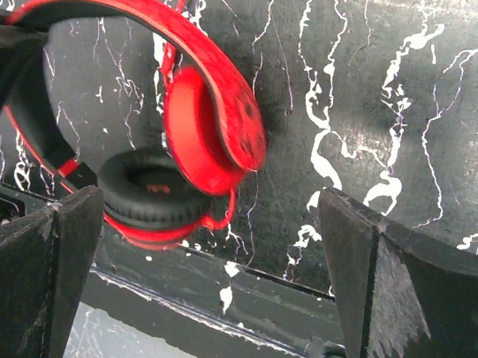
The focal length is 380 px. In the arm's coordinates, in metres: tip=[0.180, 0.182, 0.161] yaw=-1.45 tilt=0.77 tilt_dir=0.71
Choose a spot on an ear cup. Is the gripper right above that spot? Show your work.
Ear cup: at (210, 170)
Going straight down, the gripper lands at: (314, 128)
Gap right in the image ≈ -0.041 m
Gap up in the image ≈ -0.016 m
Image right, in the arm's axes = (cos(yaw), sin(yaw)) = (cos(-1.45), sin(-1.45)) = (0.121, -0.993)
Image up, in the arm's axes = (-sin(yaw), cos(yaw)) = (0.993, 0.121)
Move = gap right * image right + gap up * image up = -0.041 * (0.121, -0.993) + (-0.016) * (0.993, 0.121) = (-0.021, 0.039) m
New position = tip + move = (0.180, 0.182) + (-0.021, 0.039) = (0.159, 0.221) m
Distance to move = sqrt((-0.021)^2 + 0.039^2) = 0.044 m
Lined up (within 0.02 m)? 0.044 >= 0.02, so no
